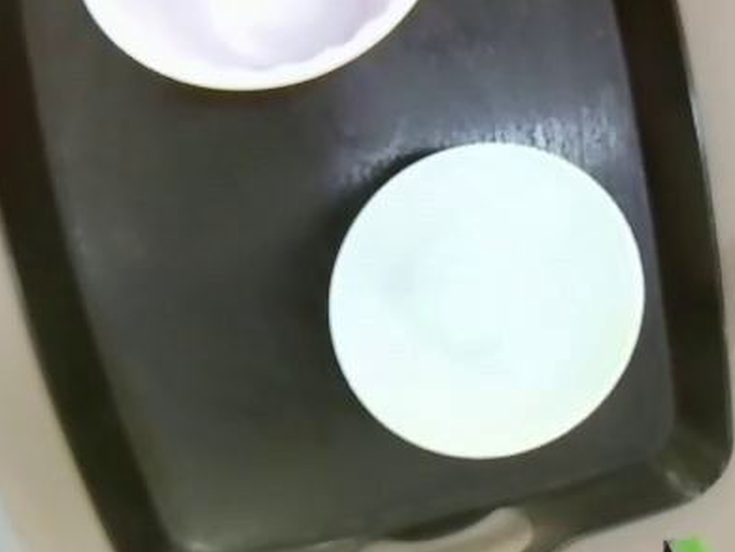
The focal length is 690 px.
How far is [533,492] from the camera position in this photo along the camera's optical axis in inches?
11.97

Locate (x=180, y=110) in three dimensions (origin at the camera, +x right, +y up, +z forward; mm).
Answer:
(-77, 67, 267)

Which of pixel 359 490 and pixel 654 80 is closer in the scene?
pixel 654 80

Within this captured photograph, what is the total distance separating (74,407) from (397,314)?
0.145 metres

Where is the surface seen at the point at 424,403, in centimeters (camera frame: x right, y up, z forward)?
(2.0, -4.5, 23.9)

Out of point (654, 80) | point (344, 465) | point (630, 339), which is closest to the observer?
point (630, 339)

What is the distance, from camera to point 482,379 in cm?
24.2

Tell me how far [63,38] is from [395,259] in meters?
0.171

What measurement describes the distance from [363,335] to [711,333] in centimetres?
15.6

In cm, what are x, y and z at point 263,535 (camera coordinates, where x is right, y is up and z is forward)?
(-5.0, -12.0, 30.2)

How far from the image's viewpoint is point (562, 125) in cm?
27.5

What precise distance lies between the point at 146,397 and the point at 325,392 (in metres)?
0.079

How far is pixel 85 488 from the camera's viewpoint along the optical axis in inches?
10.62

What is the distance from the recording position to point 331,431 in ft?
0.962

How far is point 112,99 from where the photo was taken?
26.5 centimetres

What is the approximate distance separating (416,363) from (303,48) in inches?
5.16

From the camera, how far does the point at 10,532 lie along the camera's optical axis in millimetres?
298

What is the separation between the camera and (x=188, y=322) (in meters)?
0.282

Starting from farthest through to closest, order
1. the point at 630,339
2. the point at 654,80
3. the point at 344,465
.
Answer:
the point at 344,465
the point at 654,80
the point at 630,339

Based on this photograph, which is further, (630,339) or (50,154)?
(50,154)

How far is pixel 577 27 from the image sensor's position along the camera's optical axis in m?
0.268

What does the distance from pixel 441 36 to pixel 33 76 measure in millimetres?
173

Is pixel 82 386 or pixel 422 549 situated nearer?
pixel 82 386
